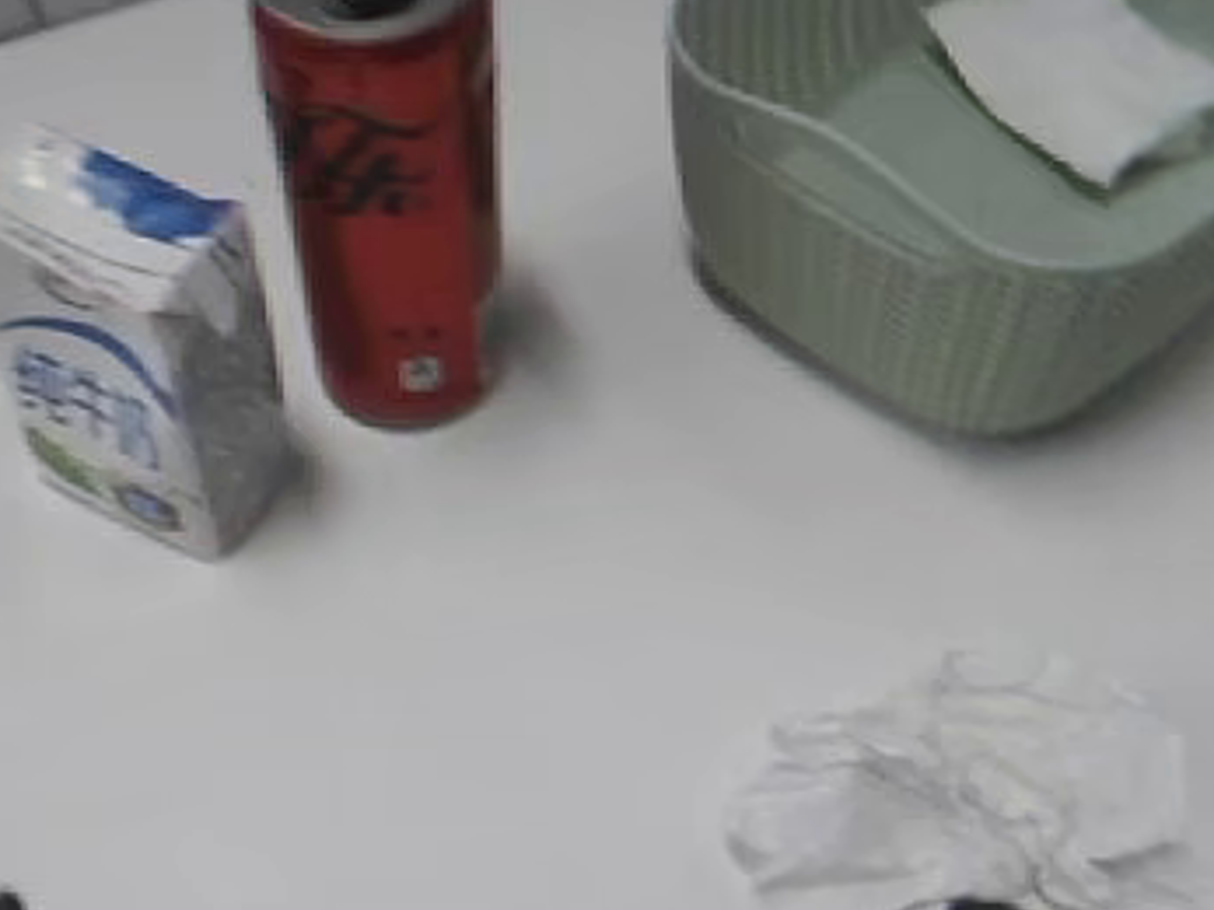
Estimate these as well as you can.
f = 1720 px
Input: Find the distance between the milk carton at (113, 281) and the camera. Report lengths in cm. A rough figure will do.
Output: ~37 centimetres.
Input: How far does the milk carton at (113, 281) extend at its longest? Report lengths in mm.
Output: ~111 millimetres.
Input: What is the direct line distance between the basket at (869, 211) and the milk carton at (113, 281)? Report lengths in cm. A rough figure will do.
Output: ~17 centimetres.
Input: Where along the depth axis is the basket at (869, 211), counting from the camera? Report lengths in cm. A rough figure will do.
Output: ~40 centimetres.
